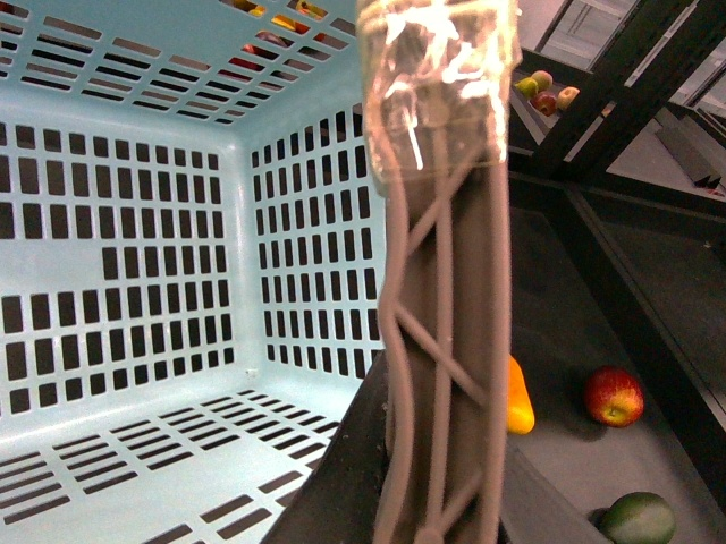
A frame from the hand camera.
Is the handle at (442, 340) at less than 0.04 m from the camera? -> no
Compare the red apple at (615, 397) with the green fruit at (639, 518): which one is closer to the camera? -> The green fruit is in front.
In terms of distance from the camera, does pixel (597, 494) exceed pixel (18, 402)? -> yes
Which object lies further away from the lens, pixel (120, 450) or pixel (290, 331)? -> It would be pixel (290, 331).
